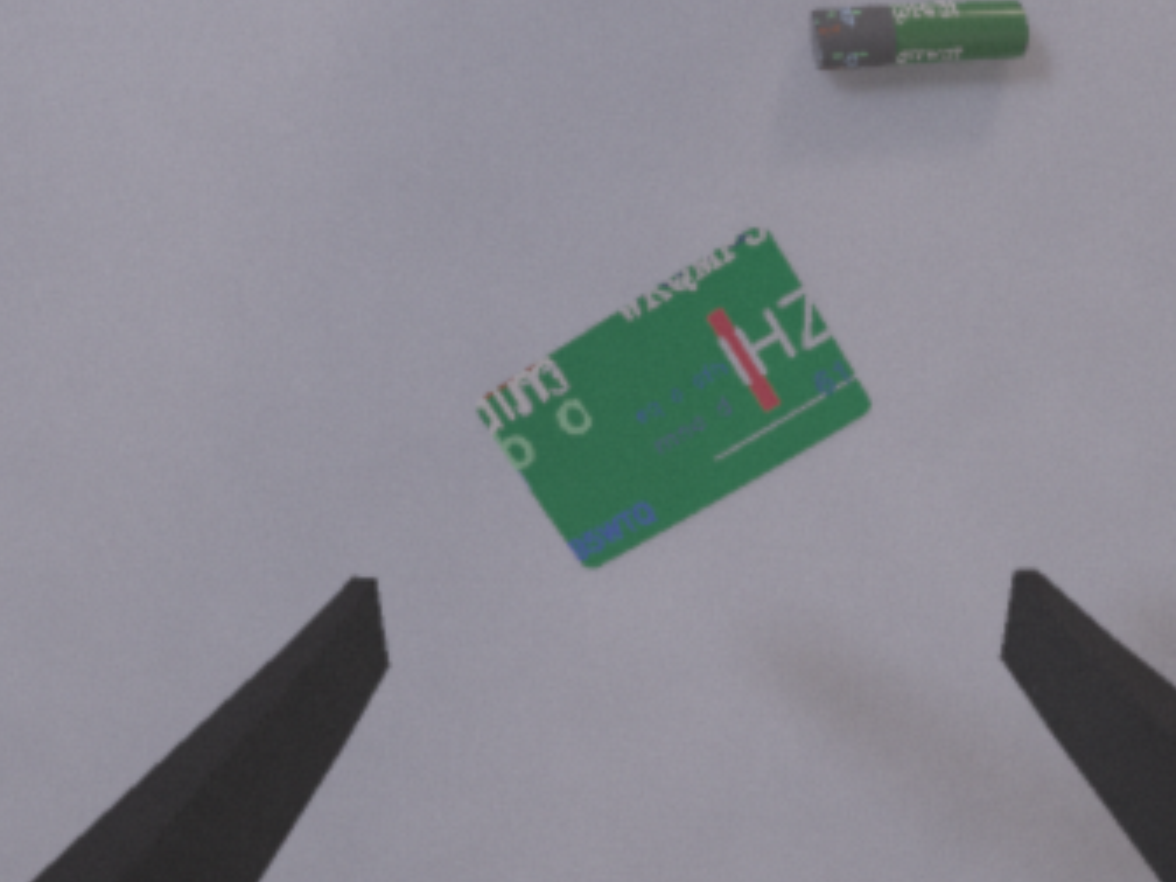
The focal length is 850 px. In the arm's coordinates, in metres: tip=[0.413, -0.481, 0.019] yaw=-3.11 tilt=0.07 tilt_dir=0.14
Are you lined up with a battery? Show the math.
Battery: pixel (918, 33)
Where the gripper would land: (709, 460)
Error right in the picture ≈ 0.047 m
Error up in the picture ≈ 0.104 m
Picture right, in the arm's axes = (cos(yaw), sin(yaw)) = (cos(-3.11), sin(-3.11)) = (-1.000, -0.032)
Picture up, in the arm's axes = (-sin(yaw), cos(yaw)) = (0.032, -1.000)
Move = error right × picture right + error up × picture up = 0.047 × (-1.000, -0.032) + 0.104 × (0.032, -1.000) = (-0.044, -0.106) m
New position = tip + move = (0.413, -0.481) + (-0.044, -0.106) = (0.369, -0.587) m
Distance to move = √((-0.044)² + (-0.106)²) = 0.115 m
Lined up (within 0.02 m)? 0.115 ≥ 0.02, so no
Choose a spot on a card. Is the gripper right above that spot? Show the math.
Card: pixel (677, 400)
Where the gripper would land: (709, 460)
Error right in the picture ≈ -0.008 m
Error up in the picture ≈ 0.015 m
Picture right, in the arm's axes = (cos(yaw), sin(yaw)) = (cos(-3.11), sin(-3.11)) = (-1.000, -0.032)
Picture up, in the arm's axes = (-sin(yaw), cos(yaw)) = (0.032, -1.000)
Move = error right × picture right + error up × picture up = -0.008 × (-1.000, -0.032) + 0.015 × (0.032, -1.000) = (0.008, -0.015) m
New position = tip + move = (0.413, -0.481) + (0.008, -0.015) = (0.421, -0.496) m
Distance to move = √(0.008² + (-0.015)²) = 0.017 m
Lined up (within 0.02 m)? 0.017 < 0.02, so yes
